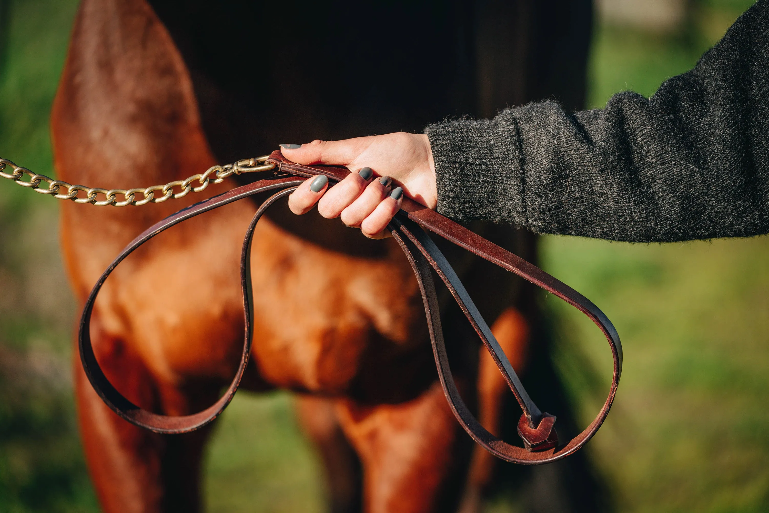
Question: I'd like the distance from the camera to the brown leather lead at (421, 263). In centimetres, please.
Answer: The depth is 49.1 cm.

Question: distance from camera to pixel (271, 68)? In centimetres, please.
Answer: Looks like 57.2 cm.

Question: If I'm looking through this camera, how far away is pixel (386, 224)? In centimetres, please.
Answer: Roughly 45.8 cm from the viewpoint.

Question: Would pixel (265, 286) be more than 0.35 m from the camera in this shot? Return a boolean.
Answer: True

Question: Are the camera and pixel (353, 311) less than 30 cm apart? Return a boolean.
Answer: False

